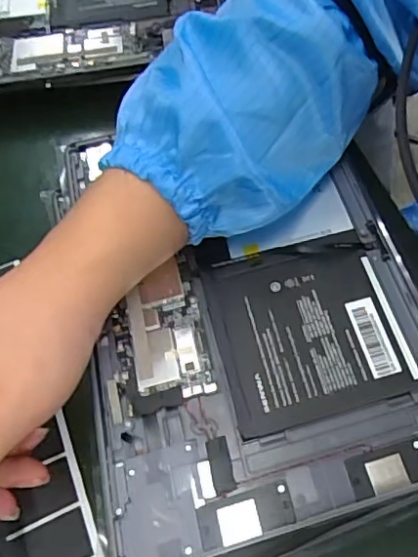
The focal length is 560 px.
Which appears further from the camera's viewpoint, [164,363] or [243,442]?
[164,363]

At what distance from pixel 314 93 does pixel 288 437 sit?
0.568 ft

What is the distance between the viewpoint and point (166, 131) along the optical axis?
26.3 cm

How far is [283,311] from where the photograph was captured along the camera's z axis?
290 mm

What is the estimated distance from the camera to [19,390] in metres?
0.234

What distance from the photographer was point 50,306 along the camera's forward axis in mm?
247

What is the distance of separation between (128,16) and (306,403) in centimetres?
35.9

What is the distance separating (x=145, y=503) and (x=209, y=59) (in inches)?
8.30

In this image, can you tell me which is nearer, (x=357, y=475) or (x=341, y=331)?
(x=357, y=475)

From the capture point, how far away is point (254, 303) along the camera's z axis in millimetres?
295

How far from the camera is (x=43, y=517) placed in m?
0.297

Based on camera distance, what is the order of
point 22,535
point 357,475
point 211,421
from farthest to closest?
point 22,535
point 211,421
point 357,475

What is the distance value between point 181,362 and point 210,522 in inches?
3.00

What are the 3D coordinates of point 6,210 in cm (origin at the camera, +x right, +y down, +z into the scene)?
(-13.6, -4.7, 40.2)

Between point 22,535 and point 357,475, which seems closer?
point 357,475

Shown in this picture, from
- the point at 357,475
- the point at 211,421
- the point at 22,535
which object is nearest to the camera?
the point at 357,475

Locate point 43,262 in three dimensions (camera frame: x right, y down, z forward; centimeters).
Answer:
(-7.0, -0.7, 25.4)

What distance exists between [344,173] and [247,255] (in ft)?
0.261

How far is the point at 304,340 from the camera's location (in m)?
0.280

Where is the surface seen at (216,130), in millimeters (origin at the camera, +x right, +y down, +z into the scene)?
(4, -69, 260)

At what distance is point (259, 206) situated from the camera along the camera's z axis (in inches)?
11.45

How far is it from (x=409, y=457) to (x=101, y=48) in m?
0.372

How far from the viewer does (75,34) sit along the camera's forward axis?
456 millimetres
